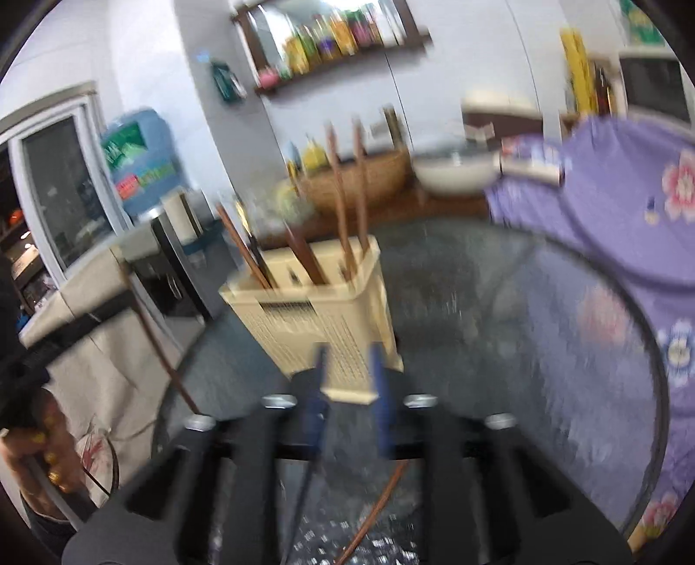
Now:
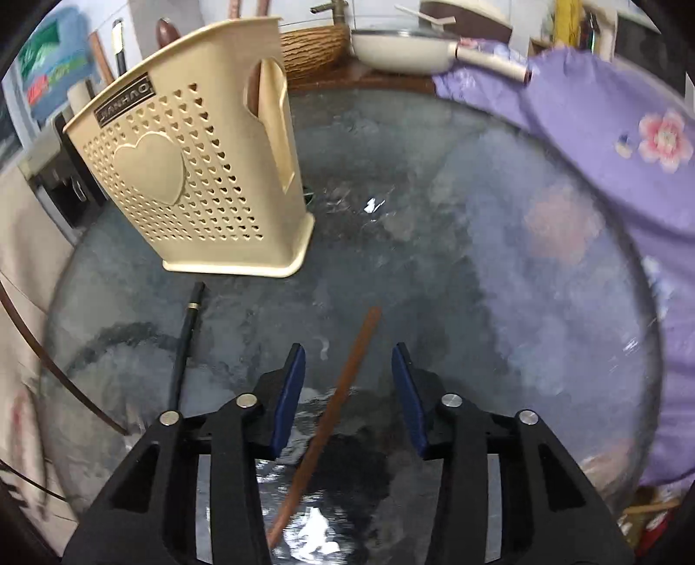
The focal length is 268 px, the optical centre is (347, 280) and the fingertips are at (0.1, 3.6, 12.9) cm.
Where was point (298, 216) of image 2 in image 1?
[393, 358]
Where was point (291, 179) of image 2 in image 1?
[390, 342]
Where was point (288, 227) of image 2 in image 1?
[388, 369]
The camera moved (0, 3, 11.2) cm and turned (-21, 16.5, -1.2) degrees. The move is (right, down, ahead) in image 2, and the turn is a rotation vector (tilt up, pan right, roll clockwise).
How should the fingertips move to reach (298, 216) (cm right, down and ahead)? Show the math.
Same point in image 1: (393, 358)
Lens distortion: too large to triangulate
Depth ≈ 17.7 cm
Right of the camera ≈ -3.3 cm
Down from the camera ≈ -4.4 cm
From the fingertips = (right, down, depth) − fingertips = (-3.3, -4.4, 17.7) − (0.1, 3.6, 12.9) = (-3.4, -8.0, 4.8) cm
Between the fingers? no
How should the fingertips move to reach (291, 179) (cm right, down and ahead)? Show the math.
Same point in image 1: (390, 342)
Lens distortion: too large to triangulate
Depth ≈ 15.1 cm
Right of the camera ≈ -3.4 cm
Down from the camera ≈ -6.1 cm
From the fingertips = (right, down, depth) − fingertips = (-3.4, -6.1, 15.1) − (0.1, 3.6, 12.9) = (-3.5, -9.7, 2.2) cm
Between the fingers? no
